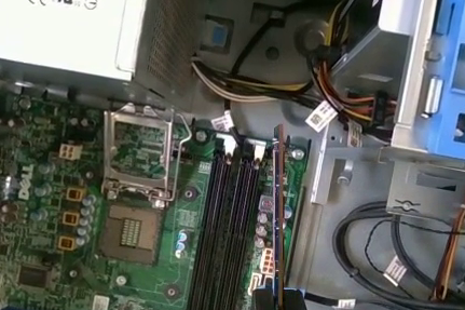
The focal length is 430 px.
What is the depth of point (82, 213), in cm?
30.8
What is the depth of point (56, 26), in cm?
16.9
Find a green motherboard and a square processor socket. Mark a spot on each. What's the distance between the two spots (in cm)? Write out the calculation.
Green motherboard: pixel (89, 255), depth: about 31.7 cm
Square processor socket: pixel (132, 228), depth: about 31.5 cm
Offset across the image: about 3.9 cm
Depth offset = 31.7 - 31.5 = 0.2 cm
Distance = sqrt(offset across the image^2 + depth offset^2) = sqrt(3.9^2 + 0.2^2) = 3.9 cm
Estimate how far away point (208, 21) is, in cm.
31.8
